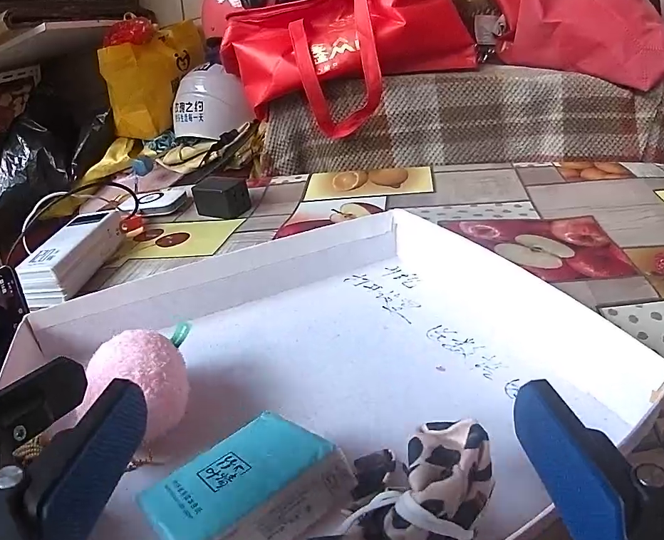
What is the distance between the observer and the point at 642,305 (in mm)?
253

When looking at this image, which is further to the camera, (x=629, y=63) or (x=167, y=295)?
(x=629, y=63)

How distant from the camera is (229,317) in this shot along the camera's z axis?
30.6 cm

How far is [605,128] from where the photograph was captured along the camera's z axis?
540 millimetres

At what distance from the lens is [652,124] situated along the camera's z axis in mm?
505

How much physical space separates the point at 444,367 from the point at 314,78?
1.715 ft

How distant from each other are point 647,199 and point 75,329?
1.820 ft

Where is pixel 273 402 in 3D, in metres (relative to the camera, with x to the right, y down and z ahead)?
(-0.031, 0.071, 0.228)

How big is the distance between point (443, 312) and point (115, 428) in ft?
0.757

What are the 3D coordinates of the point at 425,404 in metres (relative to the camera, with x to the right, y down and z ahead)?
(0.048, 0.069, 0.214)

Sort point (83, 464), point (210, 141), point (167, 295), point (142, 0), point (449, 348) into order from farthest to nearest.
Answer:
point (142, 0), point (210, 141), point (167, 295), point (449, 348), point (83, 464)

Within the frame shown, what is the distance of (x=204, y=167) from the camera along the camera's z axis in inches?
31.36

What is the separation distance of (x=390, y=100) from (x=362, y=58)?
3.42 inches

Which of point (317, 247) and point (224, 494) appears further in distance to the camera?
point (317, 247)

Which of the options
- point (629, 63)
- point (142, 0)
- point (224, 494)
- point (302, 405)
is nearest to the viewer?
point (224, 494)

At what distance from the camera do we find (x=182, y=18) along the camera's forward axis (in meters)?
0.953

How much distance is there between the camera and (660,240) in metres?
0.321

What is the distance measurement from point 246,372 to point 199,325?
2.68 inches

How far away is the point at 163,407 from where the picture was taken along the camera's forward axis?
0.613ft

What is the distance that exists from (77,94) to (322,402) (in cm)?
116.4

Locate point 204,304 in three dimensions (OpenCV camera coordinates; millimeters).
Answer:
(-92, 26, 309)

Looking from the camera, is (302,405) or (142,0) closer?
(302,405)

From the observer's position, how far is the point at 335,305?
0.306m
